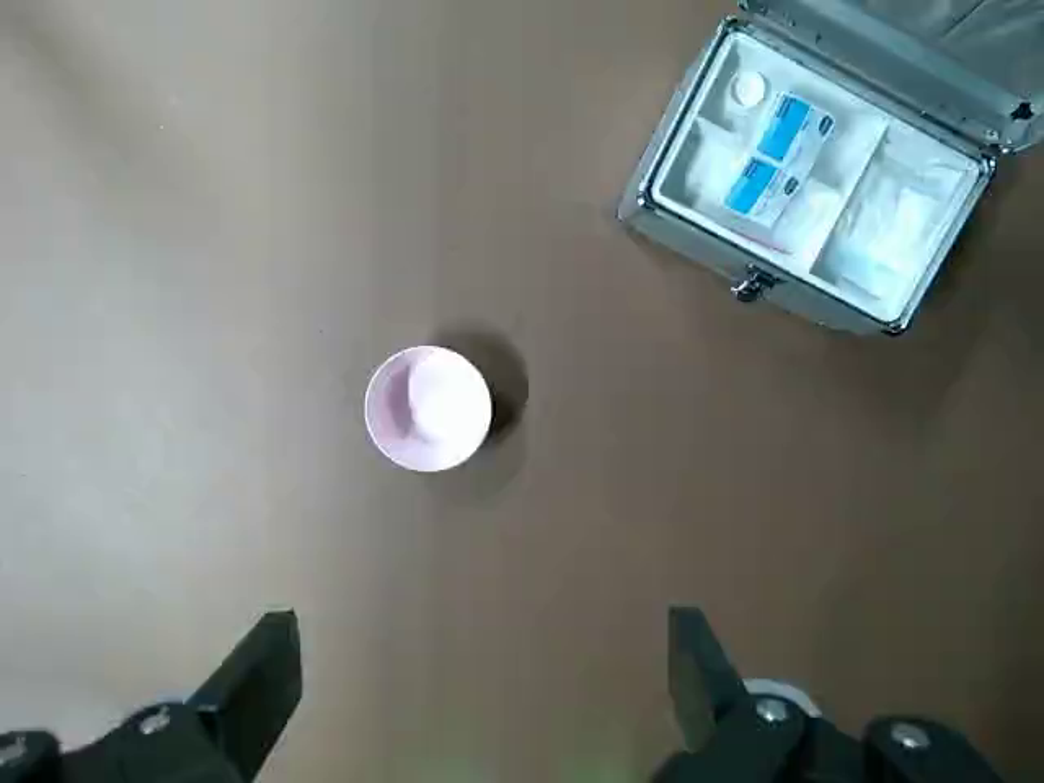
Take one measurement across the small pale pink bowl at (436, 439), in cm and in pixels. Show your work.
True span ≈ 12.4 cm
Opposite edges: (428, 346), (428, 472)
Span in the image = 472 - 346 = 126 px
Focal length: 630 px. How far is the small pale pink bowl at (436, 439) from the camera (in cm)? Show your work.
Depth = focal length × true span / span in the image = 630 × 12.4 / 126 = 62.0 cm
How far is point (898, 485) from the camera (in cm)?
65.9
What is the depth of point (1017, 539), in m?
0.669
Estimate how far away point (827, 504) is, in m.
0.661
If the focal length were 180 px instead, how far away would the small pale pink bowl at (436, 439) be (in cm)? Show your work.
Depth = focal length × true span / span in the image = 180 × 12.4 / 126 = 17.7 cm
